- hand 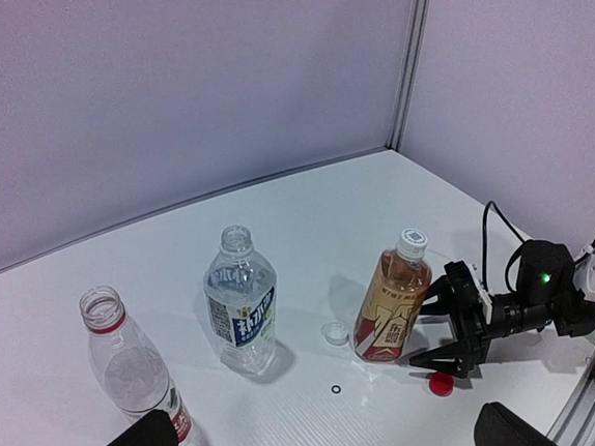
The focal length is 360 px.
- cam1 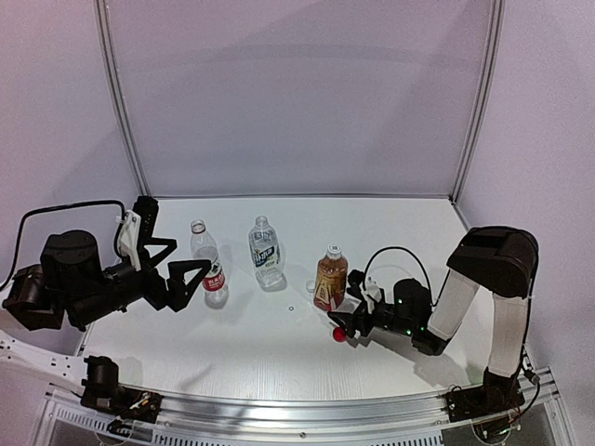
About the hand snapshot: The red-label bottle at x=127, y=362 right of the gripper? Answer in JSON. {"value": false}
